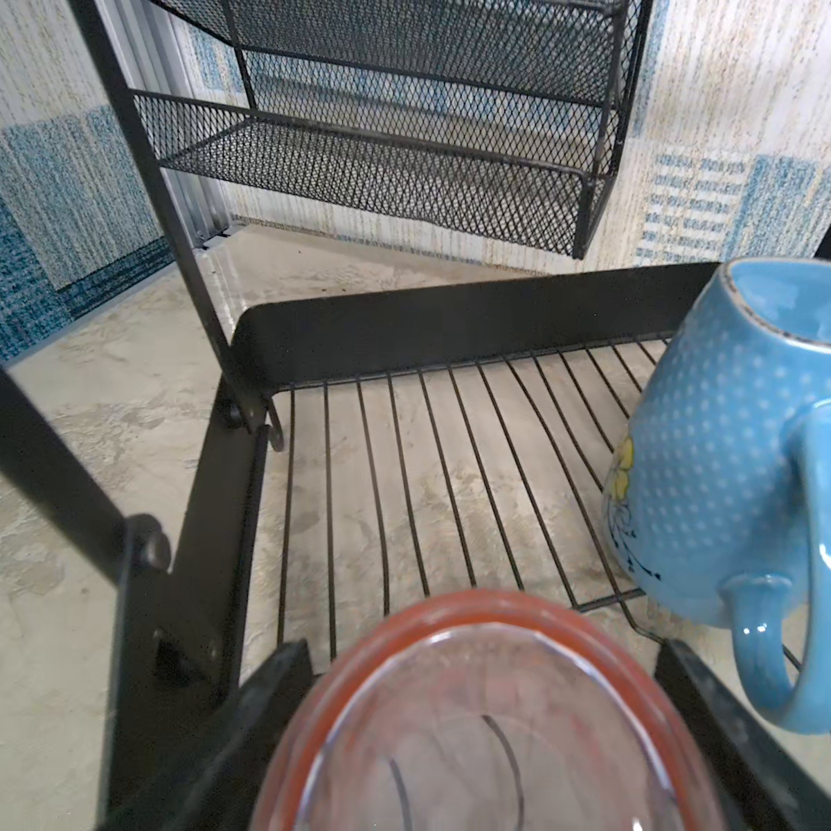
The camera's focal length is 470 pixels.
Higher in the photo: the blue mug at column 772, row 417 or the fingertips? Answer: the blue mug at column 772, row 417
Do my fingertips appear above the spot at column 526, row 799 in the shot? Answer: yes
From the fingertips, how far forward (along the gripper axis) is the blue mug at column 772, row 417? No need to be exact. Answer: 2 in
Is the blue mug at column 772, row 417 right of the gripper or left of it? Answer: right
